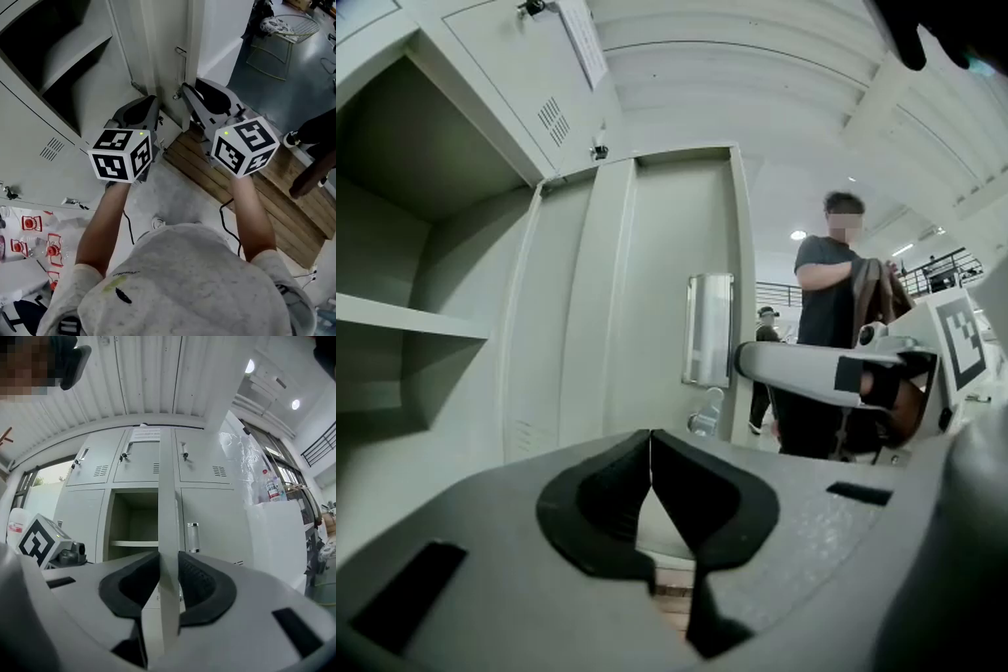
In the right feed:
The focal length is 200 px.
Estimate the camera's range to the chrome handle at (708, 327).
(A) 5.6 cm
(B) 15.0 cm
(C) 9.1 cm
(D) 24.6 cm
B

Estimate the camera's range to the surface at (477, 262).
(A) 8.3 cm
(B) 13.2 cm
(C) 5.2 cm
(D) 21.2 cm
D

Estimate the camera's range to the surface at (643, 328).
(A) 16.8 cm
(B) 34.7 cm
A

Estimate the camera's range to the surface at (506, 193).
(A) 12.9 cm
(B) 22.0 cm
B

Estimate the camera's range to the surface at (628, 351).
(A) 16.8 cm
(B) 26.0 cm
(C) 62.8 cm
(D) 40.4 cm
A

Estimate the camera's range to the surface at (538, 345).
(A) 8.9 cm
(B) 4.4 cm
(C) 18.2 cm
C

